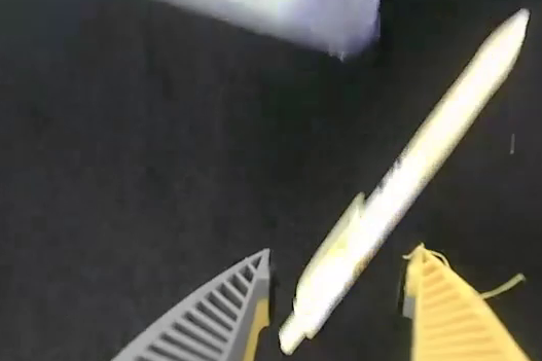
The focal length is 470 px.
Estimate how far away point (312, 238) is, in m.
0.19
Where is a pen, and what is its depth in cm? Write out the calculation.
Position in the image: (413, 168)
Edges: (280, 341), (526, 9)
Size in the image = sqrt((526 - 280)**2 + (341 - 9)**2) = 413 px
Real size ~ 16.2 cm
Distance from the camera = focal length * real size / size in the image = 470 * 16.2 / 413 = 18.4 cm
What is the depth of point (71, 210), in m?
0.21
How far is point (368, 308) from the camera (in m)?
0.18
